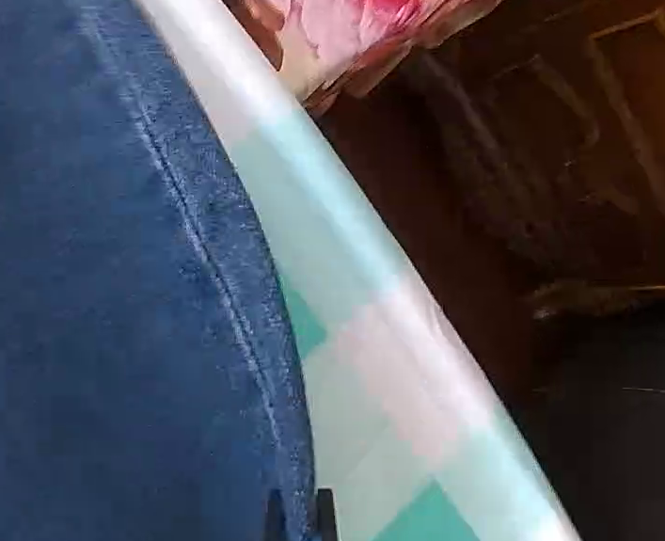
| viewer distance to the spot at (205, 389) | 113 mm. |
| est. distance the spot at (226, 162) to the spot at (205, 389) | 47 mm. |
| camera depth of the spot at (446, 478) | 154 mm. |
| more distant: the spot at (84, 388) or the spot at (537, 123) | The spot at (537, 123). |
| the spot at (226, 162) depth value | 120 mm. |
